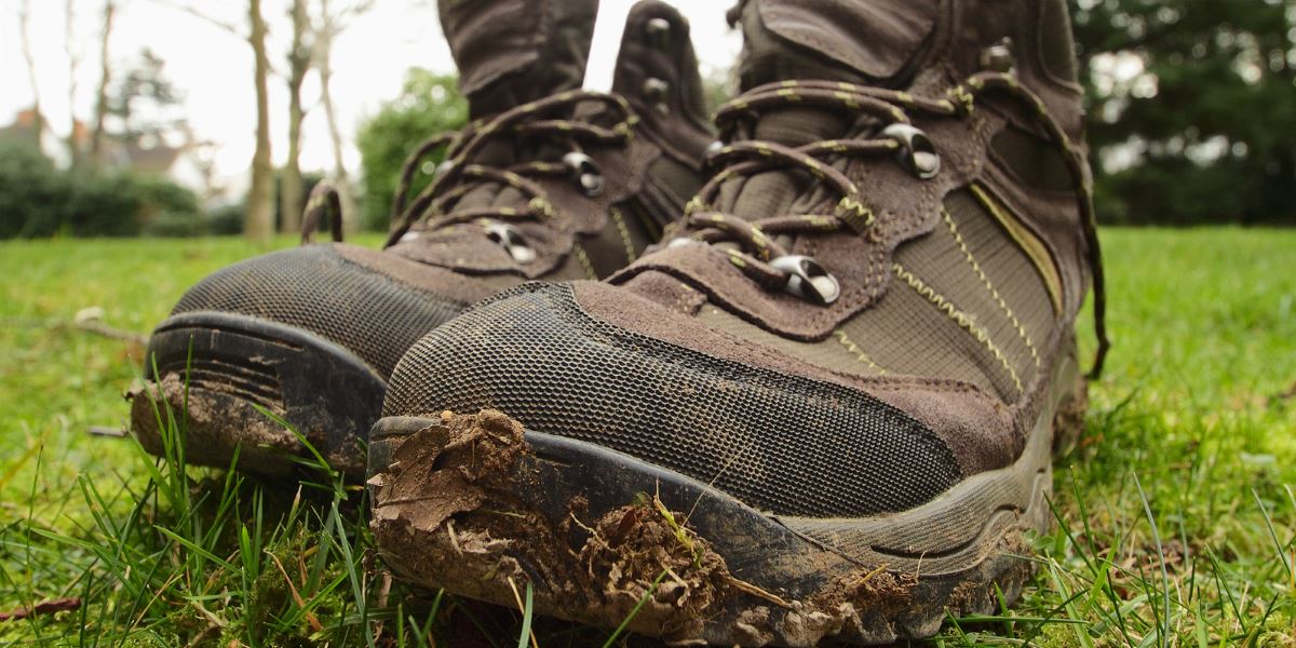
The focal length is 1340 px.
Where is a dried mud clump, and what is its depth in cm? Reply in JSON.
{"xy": [520, 544], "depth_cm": 26.9}
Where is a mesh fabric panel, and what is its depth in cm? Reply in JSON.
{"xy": [675, 408], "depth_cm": 28.5}
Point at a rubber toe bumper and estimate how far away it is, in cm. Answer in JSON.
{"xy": [247, 387], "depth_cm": 35.9}
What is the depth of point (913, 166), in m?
0.366
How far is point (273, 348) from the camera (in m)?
0.361
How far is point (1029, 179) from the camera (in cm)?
40.4
